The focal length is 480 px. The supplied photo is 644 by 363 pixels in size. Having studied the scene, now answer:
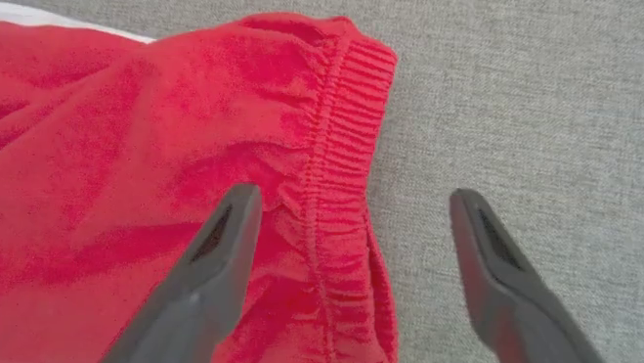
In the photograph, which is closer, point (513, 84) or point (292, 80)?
point (292, 80)

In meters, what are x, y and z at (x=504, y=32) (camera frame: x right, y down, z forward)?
(0.064, -0.051, 0.163)

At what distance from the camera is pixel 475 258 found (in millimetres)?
88

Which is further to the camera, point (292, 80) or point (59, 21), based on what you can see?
point (59, 21)

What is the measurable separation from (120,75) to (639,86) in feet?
0.564

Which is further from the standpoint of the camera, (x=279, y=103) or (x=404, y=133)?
(x=404, y=133)

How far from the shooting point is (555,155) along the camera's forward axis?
6.13 inches

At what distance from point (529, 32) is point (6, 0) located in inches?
8.20

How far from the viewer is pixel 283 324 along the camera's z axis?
0.497 feet

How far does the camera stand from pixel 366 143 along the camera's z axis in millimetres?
137

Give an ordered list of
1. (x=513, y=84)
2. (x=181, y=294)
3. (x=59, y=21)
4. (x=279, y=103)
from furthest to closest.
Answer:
(x=59, y=21)
(x=513, y=84)
(x=279, y=103)
(x=181, y=294)

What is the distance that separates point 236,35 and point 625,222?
0.446 feet

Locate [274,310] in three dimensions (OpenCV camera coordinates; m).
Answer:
(-0.014, 0.040, 0.152)

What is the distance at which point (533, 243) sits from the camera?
0.155 m

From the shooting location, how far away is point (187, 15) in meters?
0.184

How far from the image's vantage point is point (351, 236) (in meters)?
0.136

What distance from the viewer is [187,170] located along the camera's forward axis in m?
0.150

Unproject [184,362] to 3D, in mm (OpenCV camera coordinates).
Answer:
(-20, 26, 72)

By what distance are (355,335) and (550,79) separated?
0.105m

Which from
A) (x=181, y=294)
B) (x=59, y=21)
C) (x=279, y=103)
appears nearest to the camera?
(x=181, y=294)

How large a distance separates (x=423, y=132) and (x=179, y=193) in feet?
0.272

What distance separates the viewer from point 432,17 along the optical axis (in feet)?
0.549

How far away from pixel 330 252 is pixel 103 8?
0.138 m
